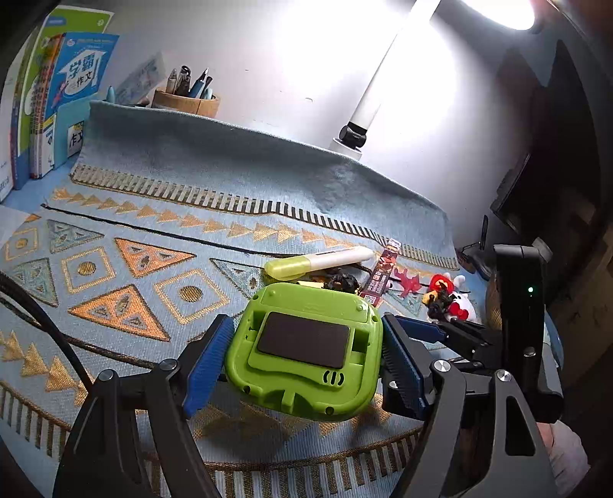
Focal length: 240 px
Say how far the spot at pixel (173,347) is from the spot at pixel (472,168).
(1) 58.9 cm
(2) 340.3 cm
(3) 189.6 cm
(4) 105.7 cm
1
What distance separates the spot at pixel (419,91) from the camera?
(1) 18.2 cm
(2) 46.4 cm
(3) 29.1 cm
3
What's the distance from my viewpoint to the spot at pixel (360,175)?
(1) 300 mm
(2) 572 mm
1
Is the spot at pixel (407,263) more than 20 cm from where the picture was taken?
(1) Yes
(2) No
1
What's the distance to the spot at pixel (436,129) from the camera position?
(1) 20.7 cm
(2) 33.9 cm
2
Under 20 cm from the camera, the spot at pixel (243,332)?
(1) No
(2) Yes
2
